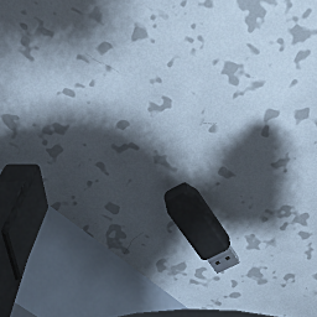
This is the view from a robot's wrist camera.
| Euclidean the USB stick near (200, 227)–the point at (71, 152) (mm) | 64 |
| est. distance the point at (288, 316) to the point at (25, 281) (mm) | 137 |
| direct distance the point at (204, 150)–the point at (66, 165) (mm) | 60 |
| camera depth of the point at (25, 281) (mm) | 161 |
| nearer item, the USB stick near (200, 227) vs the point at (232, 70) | point at (232, 70) |
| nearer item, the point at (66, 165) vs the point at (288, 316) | point at (66, 165) |
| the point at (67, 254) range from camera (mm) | 186 |
